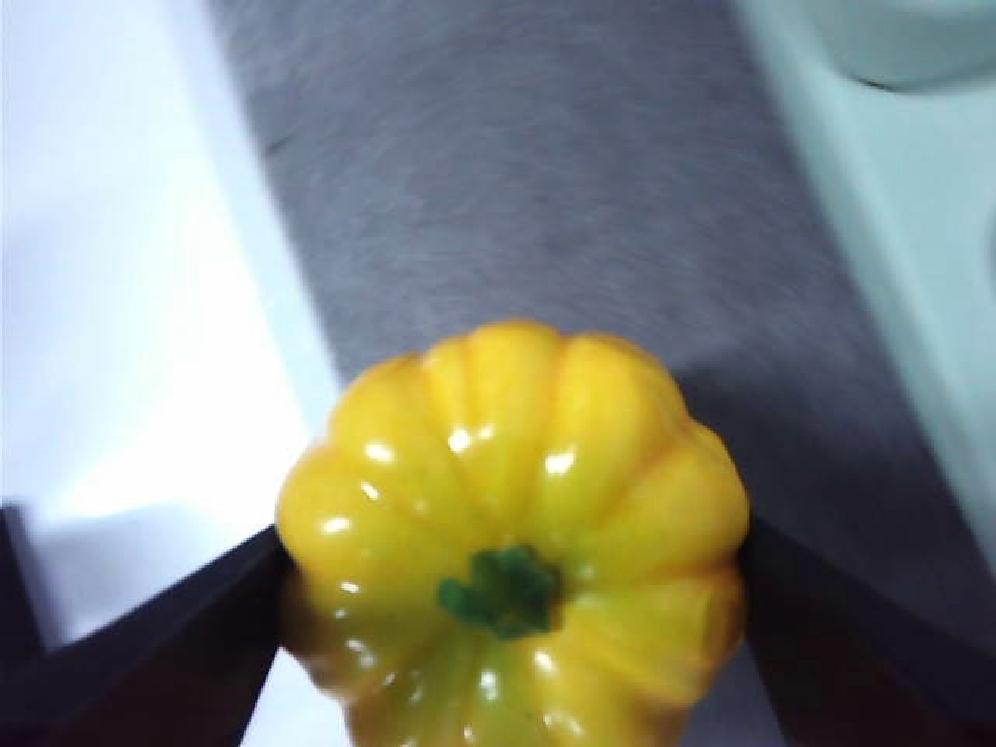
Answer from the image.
The pumpkin @ <512, 545> within 4.7 cm of the fingers' ends? True or false?

True

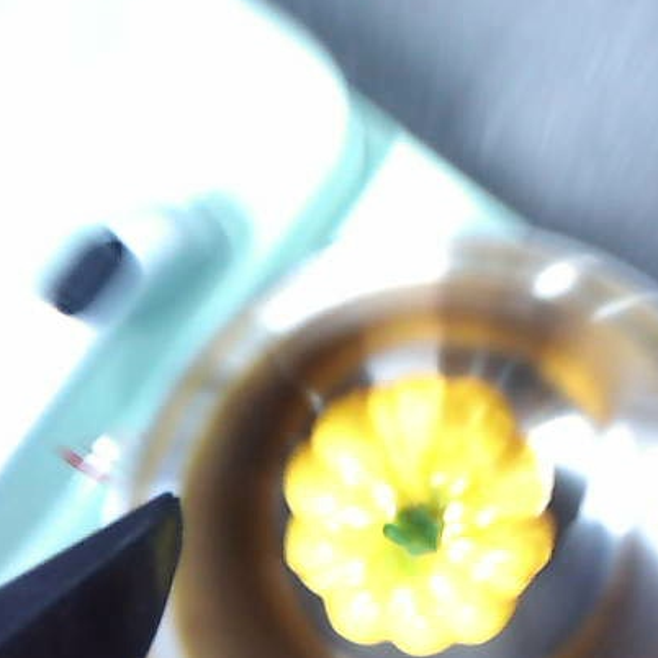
The yellow pumpkin @ <418, 534> within 4.2 cm of the fingers' ends? True or false?

False

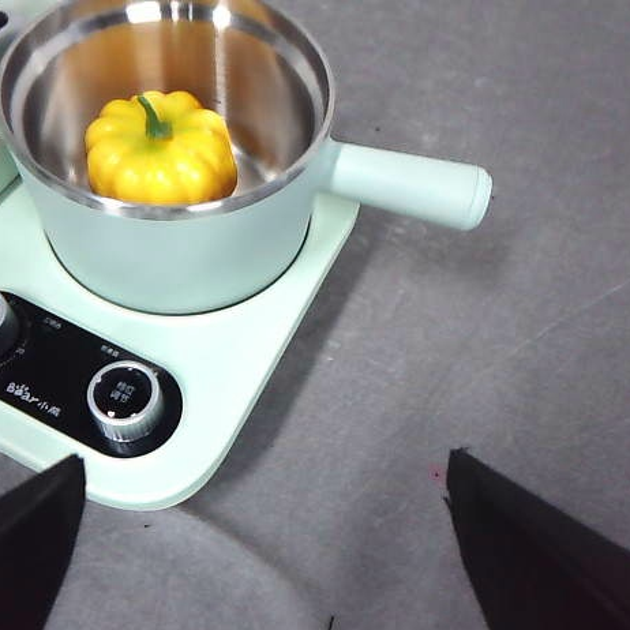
The pumpkin @ <160, 146> within 9.5 cm of the fingers' ends? True or false?

False

